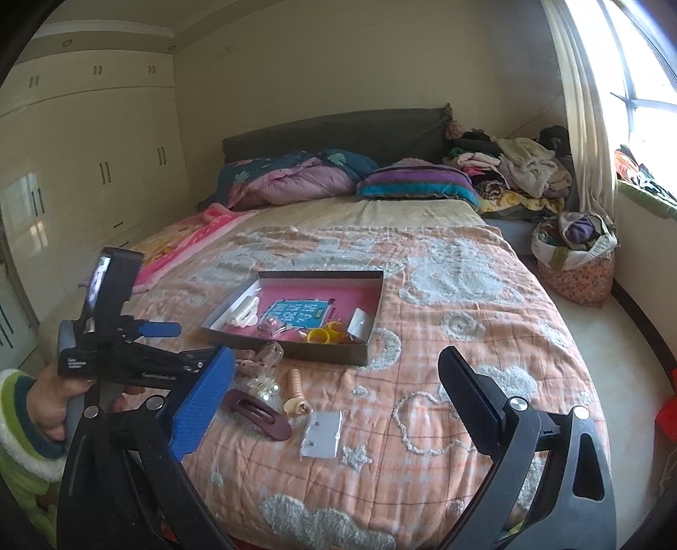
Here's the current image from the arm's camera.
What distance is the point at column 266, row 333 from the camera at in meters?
0.42
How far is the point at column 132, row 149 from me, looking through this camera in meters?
1.79
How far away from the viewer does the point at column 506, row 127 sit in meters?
1.64
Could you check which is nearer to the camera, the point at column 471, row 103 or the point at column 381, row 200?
point at column 381, row 200
